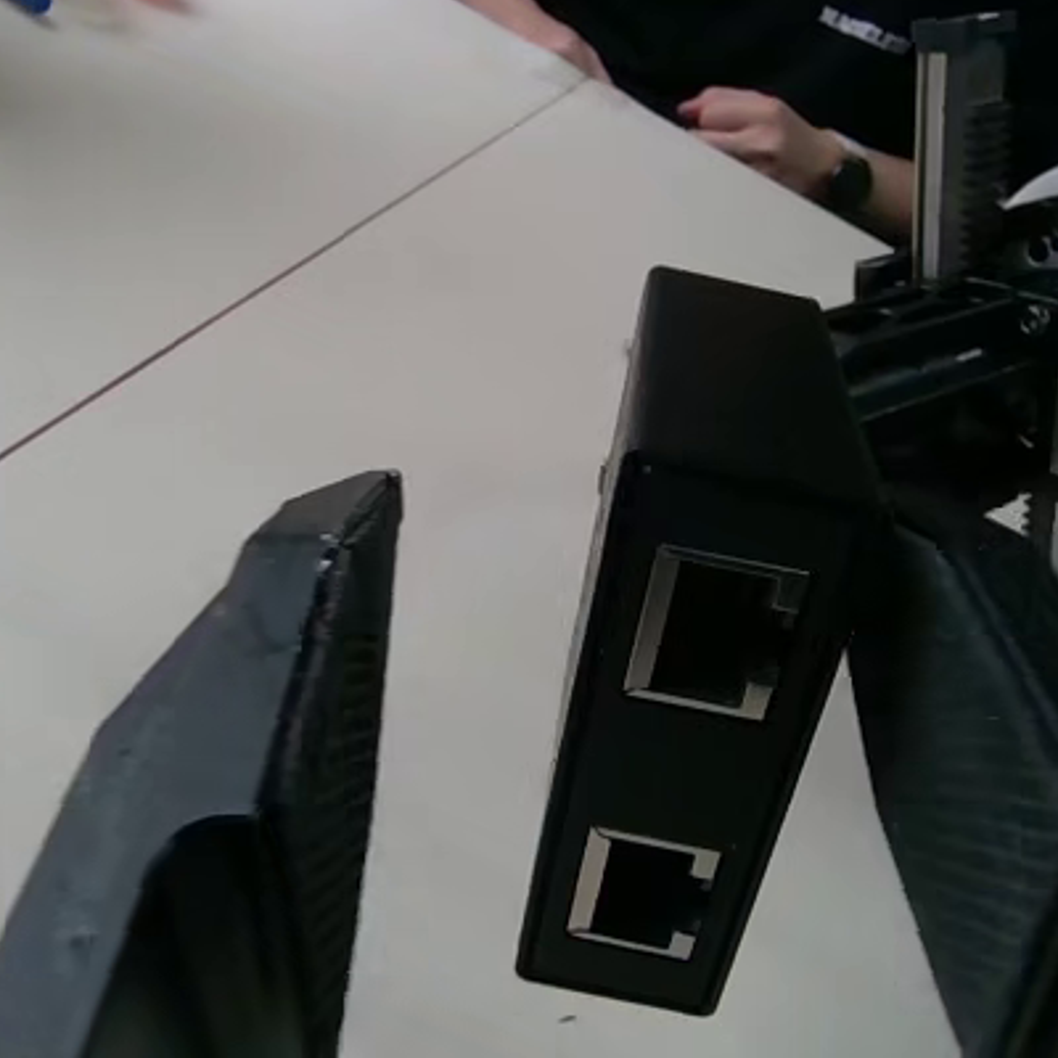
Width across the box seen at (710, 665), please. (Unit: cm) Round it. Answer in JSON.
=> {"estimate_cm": 2}
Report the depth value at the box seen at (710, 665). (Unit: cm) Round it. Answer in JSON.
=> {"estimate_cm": 9}
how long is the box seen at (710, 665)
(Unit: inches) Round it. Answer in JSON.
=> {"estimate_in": 3}
